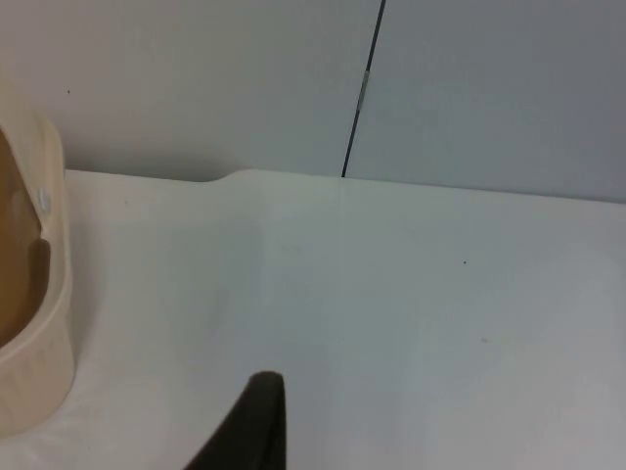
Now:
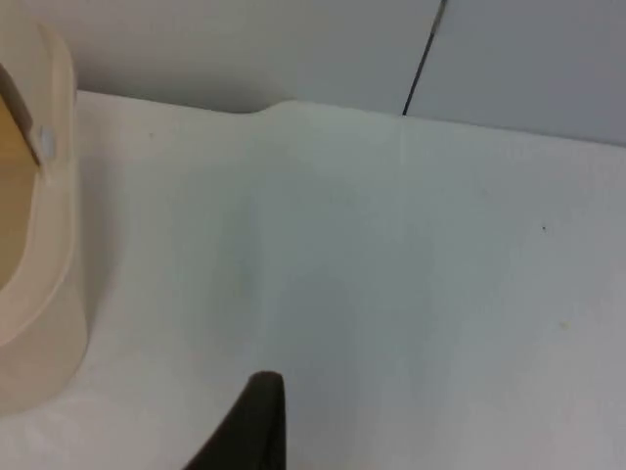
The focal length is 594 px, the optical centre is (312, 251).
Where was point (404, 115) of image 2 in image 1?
[343, 177]
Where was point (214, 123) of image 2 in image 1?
[182, 191]
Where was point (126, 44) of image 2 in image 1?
[105, 129]
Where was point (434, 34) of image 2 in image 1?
[359, 110]
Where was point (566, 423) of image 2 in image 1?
[490, 421]
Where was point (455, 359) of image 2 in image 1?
[393, 373]
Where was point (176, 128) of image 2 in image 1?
[149, 196]
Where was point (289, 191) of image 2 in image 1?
[247, 242]
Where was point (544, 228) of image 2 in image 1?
[465, 263]
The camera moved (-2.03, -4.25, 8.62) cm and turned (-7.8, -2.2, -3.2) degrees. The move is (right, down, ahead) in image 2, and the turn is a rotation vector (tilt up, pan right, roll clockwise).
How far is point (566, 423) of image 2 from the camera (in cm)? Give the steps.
Same point in image 1: (490, 421)
Lens distortion: small
Without the rotation = (490, 421) rotated by (7.8, 2.2, 3.2) degrees = (502, 348)
Shift in y = 348 − 423 = -75 px
Pixels from centre = 348 − 251 = 97 px
Depth = (focal length × move down − pixels from centre × move ahead) ÷ shift = (594 × (-4.25) − 97 × 8.62) ÷ (-75) = (-2524.5 − 836.14) ÷ (-75) = -3360.64 ÷ (-75) = 44.8 cm
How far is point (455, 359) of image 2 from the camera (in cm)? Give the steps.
Same point in image 1: (393, 373)
Lens distortion: small
Without the rotation = (393, 373) rotated by (7.8, 2.2, 3.2) degrees = (410, 296)
Shift in y = 296 − 359 = -63 px
Pixels from centre = 296 − 251 = 45 px
Depth = (focal length × move down − pixels from centre × move ahead) ÷ shift = (594 × (-4.25) − 45 × 8.62) ÷ (-63) = (-2524.5 − 387.9) ÷ (-63) = -2912.4 ÷ (-63) = 46.2 cm
